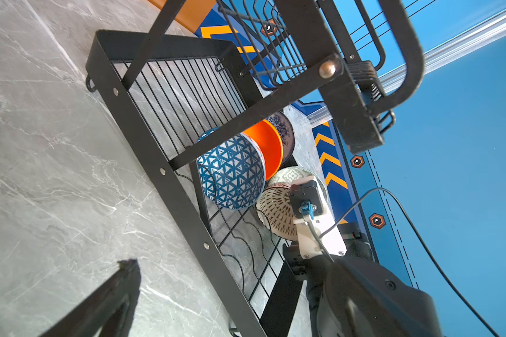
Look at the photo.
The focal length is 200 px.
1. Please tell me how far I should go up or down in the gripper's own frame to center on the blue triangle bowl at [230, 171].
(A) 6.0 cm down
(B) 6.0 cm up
A
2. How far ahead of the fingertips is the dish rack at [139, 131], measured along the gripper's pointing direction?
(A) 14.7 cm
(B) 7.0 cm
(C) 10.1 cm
A
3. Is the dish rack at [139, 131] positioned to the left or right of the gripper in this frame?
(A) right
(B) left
B
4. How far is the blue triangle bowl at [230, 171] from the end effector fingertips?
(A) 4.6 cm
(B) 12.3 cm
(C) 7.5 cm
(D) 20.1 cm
D
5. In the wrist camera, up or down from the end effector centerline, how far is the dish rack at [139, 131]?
1.5 cm up.
